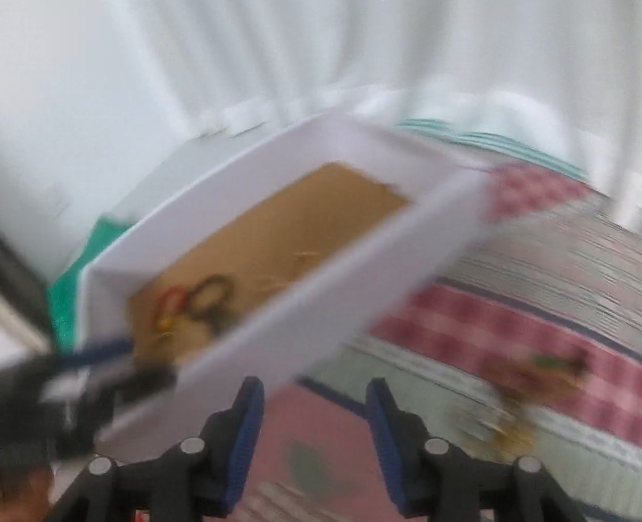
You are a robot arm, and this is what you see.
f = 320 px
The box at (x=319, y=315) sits 0.267 m from the camera.
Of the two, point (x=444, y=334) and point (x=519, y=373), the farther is point (x=444, y=334).
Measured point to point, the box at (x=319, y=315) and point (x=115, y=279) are 0.371 m apart.
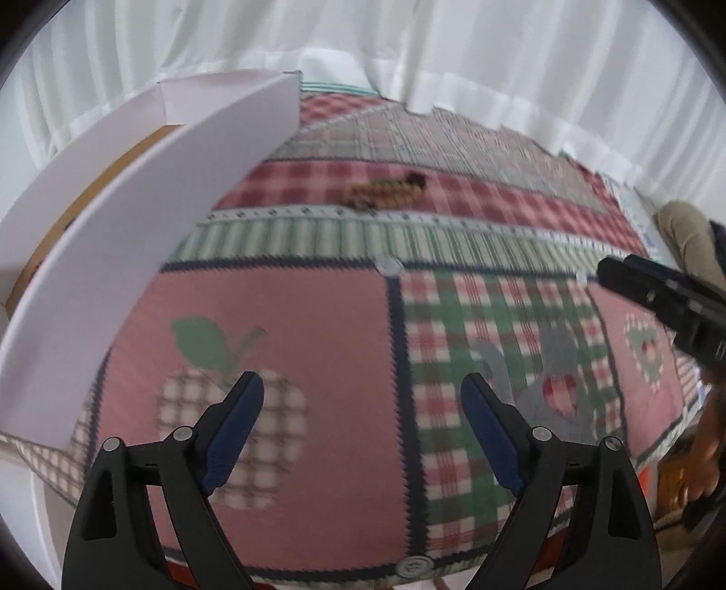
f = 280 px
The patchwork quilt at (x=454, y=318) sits 0.216 m from the camera.
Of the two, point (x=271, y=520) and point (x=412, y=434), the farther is point (x=412, y=434).
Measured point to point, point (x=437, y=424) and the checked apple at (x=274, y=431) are 0.107 m apart.
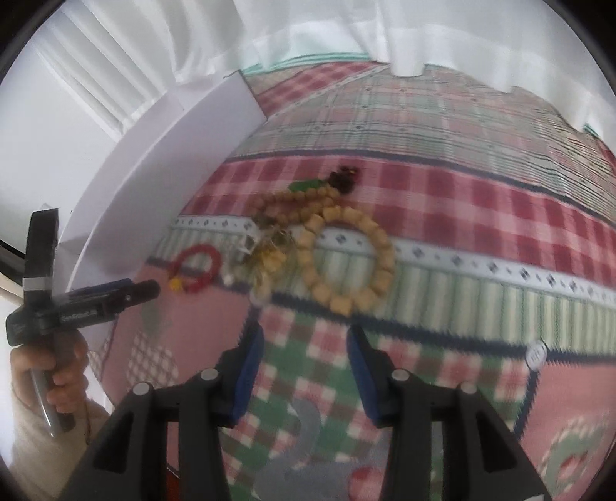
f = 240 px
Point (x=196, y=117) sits 0.232 m from the camera.
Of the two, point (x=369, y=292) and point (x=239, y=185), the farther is point (x=239, y=185).
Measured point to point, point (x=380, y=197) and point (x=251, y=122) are 0.229 m apart.
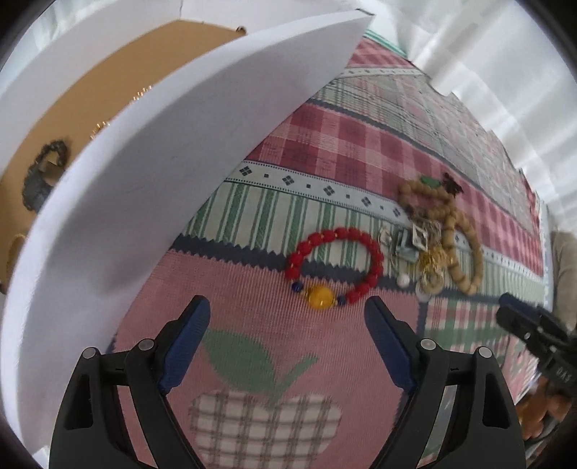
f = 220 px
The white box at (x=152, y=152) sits 0.063 m from the camera.
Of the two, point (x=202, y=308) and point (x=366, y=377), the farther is point (x=366, y=377).
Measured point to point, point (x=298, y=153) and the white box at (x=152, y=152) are 0.130 m apart.
